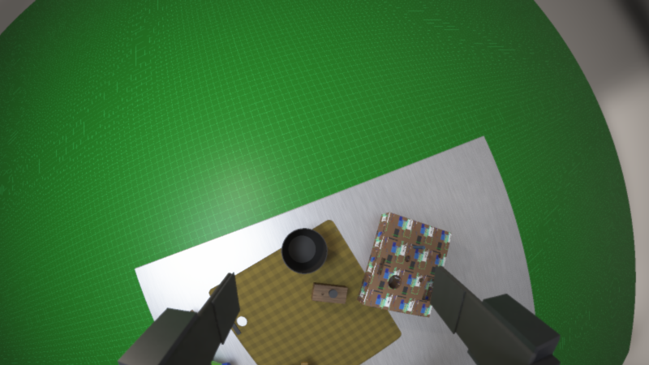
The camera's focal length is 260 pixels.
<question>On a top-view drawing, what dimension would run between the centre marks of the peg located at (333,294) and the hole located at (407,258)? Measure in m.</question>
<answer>0.165 m.</answer>
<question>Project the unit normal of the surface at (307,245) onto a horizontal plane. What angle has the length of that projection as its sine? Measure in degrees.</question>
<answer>0°.</answer>
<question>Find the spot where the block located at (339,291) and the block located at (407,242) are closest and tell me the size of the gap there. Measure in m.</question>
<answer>0.030 m.</answer>
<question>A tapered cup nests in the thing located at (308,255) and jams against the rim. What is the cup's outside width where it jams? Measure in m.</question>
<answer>0.078 m.</answer>
